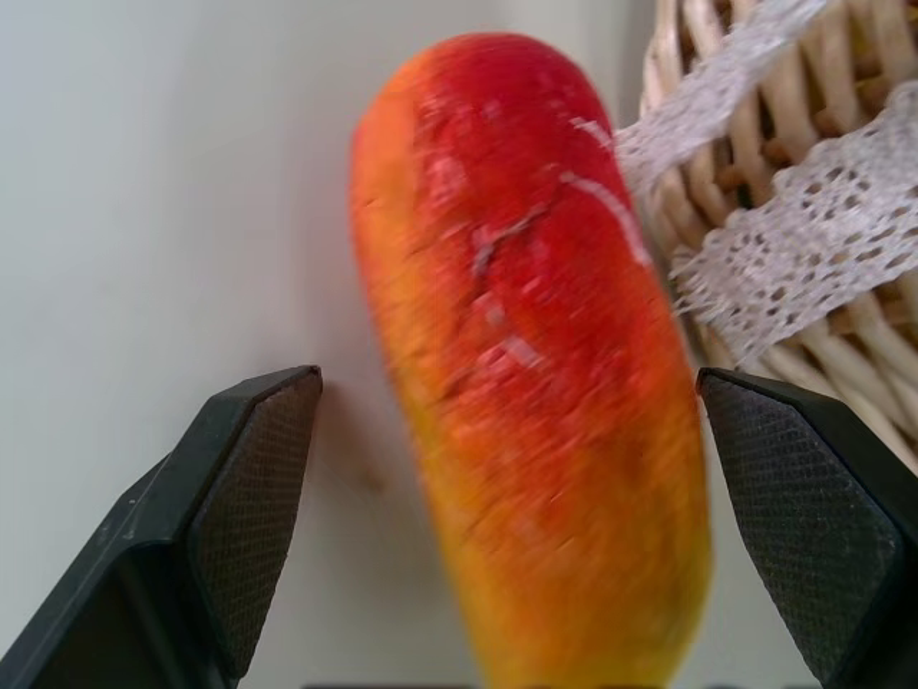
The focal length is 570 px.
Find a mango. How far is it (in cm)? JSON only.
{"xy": [531, 361], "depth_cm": 7.5}
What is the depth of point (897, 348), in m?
0.11
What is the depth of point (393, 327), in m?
0.08
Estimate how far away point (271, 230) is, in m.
0.10
